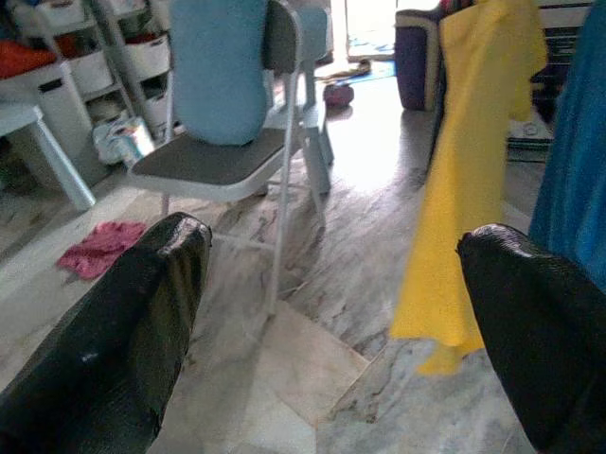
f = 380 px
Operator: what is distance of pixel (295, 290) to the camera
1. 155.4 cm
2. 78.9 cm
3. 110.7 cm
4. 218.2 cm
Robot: 3.
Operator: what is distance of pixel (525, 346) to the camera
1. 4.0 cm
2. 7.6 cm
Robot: 2.
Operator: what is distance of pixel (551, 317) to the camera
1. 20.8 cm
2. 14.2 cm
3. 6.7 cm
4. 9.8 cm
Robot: 3.
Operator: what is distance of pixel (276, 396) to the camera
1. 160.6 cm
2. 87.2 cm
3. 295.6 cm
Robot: 2.
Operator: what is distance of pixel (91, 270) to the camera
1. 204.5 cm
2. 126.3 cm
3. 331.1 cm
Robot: 2.
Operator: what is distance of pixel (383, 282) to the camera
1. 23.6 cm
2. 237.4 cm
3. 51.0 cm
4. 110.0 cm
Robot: 4.
